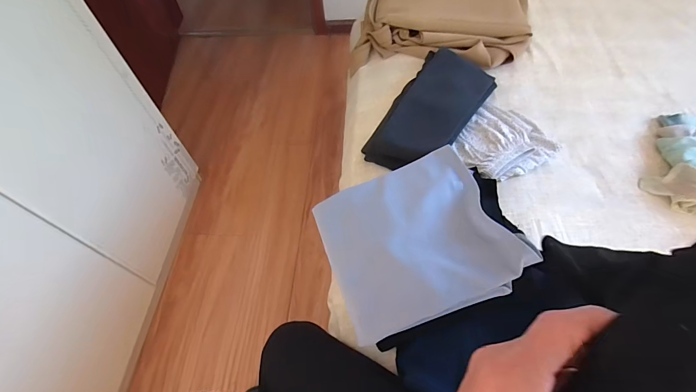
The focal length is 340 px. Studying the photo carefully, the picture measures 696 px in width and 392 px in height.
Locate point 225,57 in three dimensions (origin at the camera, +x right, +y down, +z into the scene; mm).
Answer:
(-578, -656, 1624)

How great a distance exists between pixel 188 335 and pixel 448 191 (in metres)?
0.94

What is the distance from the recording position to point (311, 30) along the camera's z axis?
1690 mm

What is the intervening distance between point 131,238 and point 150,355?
0.37 meters

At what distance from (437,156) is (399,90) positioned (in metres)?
0.25

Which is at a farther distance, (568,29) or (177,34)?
(177,34)

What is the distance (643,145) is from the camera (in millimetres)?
695

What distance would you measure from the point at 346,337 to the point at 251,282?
642 mm

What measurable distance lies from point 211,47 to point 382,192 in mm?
1451

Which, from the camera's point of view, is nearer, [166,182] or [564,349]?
[564,349]

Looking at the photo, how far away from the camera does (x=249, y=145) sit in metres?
1.41

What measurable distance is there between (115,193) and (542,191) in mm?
1017

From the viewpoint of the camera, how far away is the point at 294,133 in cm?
143.3

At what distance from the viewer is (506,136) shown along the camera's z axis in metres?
0.68

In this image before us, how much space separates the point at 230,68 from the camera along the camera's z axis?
1602mm

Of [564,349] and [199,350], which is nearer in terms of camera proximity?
[564,349]

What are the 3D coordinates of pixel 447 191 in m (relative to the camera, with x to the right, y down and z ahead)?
(0.165, -0.008, 0.572)

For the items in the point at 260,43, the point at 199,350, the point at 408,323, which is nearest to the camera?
the point at 408,323

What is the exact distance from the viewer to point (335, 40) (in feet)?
5.07

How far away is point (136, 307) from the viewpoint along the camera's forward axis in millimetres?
1007

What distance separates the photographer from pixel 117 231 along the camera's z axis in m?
0.93

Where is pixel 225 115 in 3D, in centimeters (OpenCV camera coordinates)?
(-53.6, -34.9, 150.0)

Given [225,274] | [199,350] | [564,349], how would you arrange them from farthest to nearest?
[225,274] > [199,350] > [564,349]
